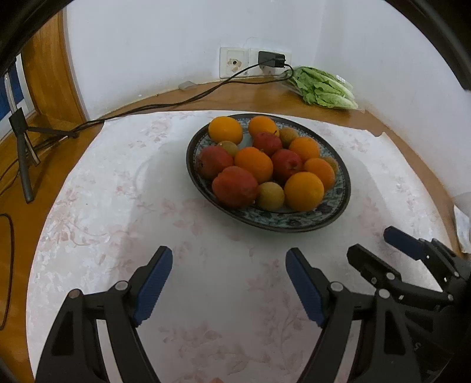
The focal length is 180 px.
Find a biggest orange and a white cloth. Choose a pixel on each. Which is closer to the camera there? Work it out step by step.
Biggest orange: at (249, 158), depth ≈ 14.7 cm
White cloth: at (228, 317), depth ≈ 10.3 cm
Comparison: 10.3 < 14.7
Closer: white cloth
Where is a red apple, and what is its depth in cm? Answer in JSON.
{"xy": [287, 162], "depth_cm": 15.3}
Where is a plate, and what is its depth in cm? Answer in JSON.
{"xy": [334, 202], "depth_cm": 15.0}
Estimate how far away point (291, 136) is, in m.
0.185
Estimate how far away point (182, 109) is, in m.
0.278
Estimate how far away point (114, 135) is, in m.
0.222
